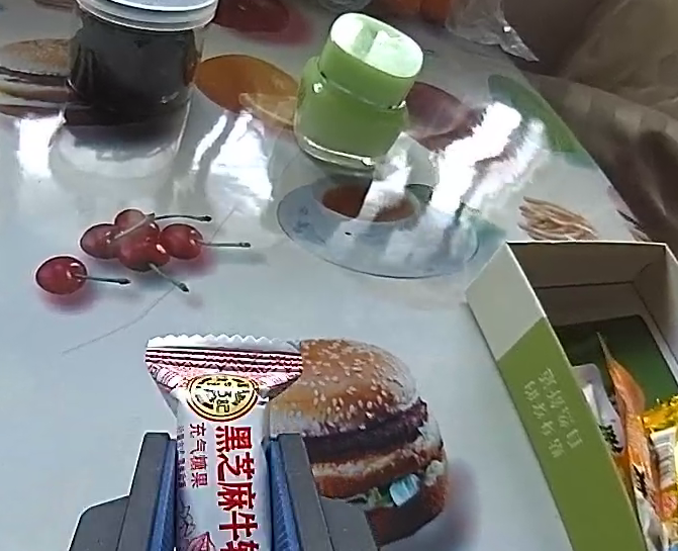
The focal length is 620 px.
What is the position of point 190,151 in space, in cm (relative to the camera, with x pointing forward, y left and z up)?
(28.2, 6.8, 5.9)

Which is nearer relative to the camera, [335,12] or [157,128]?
[157,128]

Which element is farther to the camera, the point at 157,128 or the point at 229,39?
the point at 229,39

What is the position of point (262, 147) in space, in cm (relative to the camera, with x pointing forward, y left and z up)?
(30.4, 3.7, 6.4)

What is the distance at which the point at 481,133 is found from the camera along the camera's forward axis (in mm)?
401

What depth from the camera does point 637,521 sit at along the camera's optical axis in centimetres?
19.7

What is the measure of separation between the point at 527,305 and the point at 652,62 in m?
0.614

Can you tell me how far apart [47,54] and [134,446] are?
0.225 m

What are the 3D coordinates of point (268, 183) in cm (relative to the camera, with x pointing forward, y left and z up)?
(28.7, 3.2, 4.3)

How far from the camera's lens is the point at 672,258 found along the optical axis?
0.330m

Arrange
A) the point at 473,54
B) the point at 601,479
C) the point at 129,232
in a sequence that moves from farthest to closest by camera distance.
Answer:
the point at 473,54, the point at 129,232, the point at 601,479

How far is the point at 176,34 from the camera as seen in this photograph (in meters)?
0.267

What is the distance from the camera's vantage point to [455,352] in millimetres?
264

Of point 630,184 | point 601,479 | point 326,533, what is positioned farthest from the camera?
point 630,184

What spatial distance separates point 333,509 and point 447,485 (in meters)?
0.134

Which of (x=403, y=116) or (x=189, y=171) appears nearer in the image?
(x=189, y=171)

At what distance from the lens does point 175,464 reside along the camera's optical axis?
0.108 metres

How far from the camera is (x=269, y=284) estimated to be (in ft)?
0.813

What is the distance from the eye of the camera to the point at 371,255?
0.926ft

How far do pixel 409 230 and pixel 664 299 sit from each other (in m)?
0.168

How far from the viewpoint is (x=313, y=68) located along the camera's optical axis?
0.975 feet

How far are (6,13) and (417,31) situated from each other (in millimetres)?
314

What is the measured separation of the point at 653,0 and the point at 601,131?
0.659 ft
